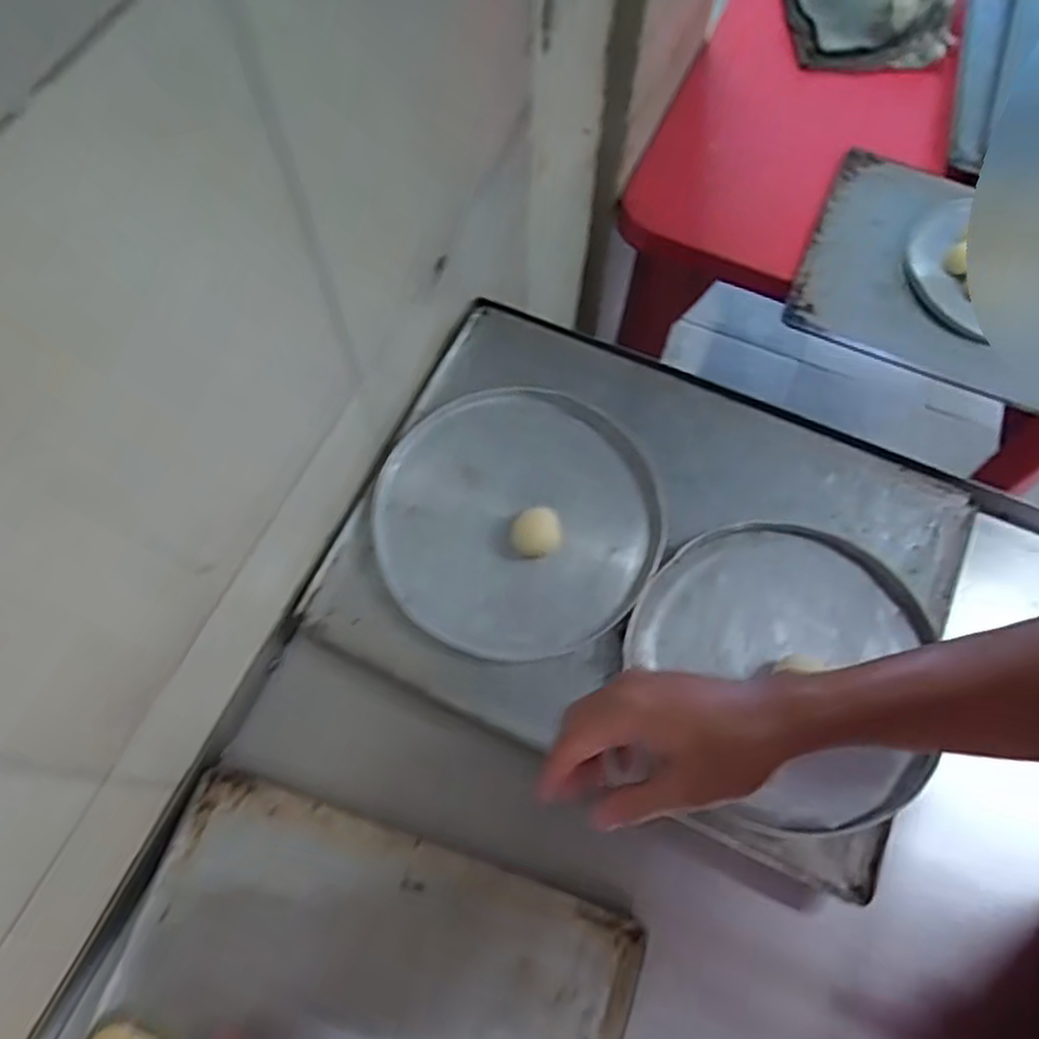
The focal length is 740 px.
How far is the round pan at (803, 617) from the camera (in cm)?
54.2
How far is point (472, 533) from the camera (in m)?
0.587
